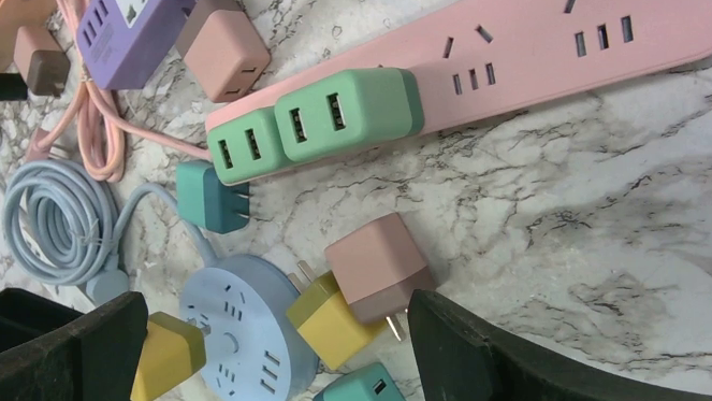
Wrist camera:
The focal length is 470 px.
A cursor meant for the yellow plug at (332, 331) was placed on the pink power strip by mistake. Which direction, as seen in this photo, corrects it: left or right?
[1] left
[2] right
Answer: [1]
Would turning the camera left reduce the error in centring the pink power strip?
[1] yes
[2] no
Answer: [2]
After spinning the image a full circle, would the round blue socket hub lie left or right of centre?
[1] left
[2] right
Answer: [1]
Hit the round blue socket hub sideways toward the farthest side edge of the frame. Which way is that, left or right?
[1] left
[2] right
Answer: [2]
